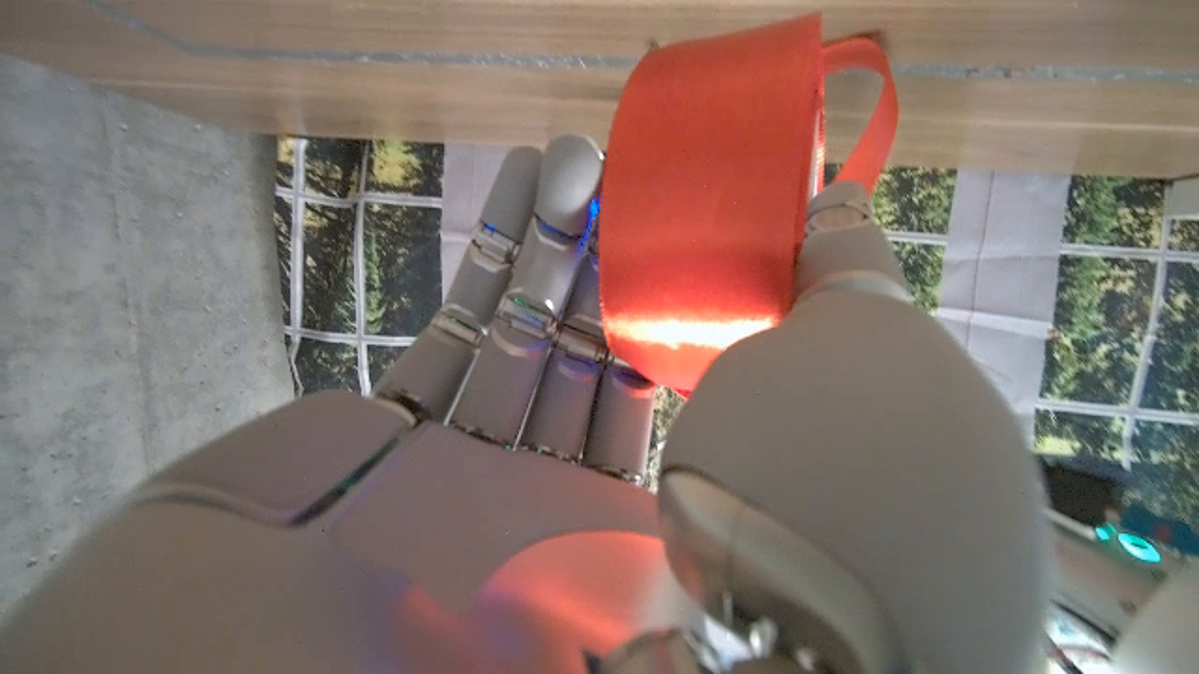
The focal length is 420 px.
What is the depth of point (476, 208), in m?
0.620
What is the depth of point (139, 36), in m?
0.354
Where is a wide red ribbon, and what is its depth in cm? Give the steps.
Position in the image: (714, 160)
Edge pixels: (617, 112), (801, 237)
Span in pixels = sqrt((801 - 617)**2 + (237 - 112)**2) = 222 px
Physical span ~ 4.6 cm
Distance = focal length * physical span / span in pixels = 420 * 4.6 / 222 = 8.7 cm
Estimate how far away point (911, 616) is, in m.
0.038
